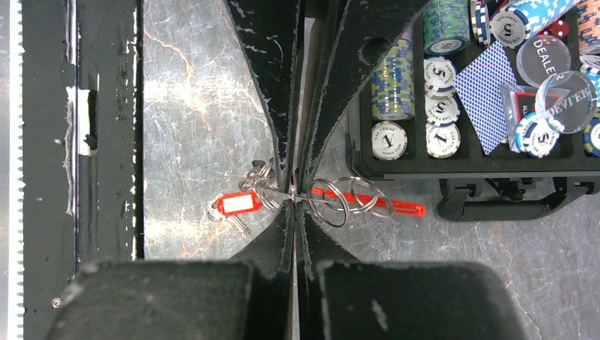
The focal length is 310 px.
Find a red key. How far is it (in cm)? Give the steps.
Location: (236, 203)
Edges: (215, 207), (258, 199)
Span in pixels = sqrt((258 - 215)**2 + (207 - 199)**2) = 44 px
True span ~ 4.7 cm
Depth = focal length * true span / span in pixels = 310 * 4.7 / 44 = 33.1 cm
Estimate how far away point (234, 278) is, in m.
0.033
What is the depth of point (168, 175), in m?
0.327
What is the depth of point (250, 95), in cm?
33.2
